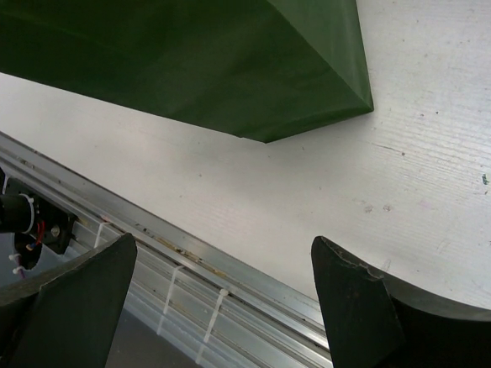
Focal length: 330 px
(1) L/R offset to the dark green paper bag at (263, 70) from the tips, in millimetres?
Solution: Estimate: 20 millimetres right.
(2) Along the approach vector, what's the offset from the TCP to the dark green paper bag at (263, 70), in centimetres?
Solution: Estimated 8.3 centimetres.
